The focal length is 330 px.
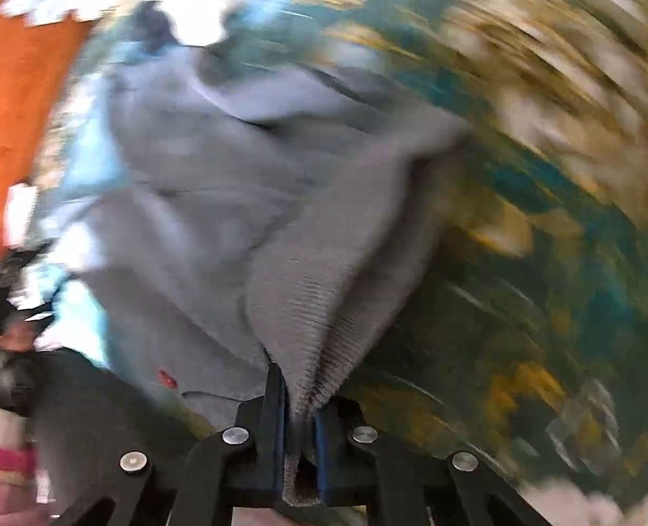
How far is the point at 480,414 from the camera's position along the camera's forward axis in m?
0.184

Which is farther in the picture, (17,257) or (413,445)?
(17,257)

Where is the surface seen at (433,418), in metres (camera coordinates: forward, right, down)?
(0.199, 0.078, 0.105)

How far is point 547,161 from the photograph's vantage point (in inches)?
7.09

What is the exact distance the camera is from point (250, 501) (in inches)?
2.37

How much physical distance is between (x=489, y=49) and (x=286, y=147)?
200 millimetres

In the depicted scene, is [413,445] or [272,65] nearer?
[413,445]

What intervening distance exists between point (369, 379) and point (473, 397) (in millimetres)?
76

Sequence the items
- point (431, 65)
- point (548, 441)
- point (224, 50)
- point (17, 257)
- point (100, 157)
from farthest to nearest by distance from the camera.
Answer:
point (100, 157) > point (224, 50) > point (17, 257) > point (431, 65) > point (548, 441)

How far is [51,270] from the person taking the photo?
0.582 metres

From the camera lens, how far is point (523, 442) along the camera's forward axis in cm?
16.7

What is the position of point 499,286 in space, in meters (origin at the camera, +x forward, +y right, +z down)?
(0.189, 0.113, 0.013)

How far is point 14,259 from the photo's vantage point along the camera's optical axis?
0.269 m

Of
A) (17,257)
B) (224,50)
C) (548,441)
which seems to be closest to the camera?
(548,441)

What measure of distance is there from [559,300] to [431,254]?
0.094m

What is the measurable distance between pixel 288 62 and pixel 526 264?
28.5cm

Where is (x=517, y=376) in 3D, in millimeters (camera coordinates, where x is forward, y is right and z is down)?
(176, 127, 70)

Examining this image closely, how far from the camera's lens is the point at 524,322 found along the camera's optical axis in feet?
0.585

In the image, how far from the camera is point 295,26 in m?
0.297

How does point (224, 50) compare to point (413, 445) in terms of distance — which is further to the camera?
point (224, 50)

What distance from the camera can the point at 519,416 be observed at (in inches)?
6.75

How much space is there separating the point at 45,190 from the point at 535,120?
112.0 cm
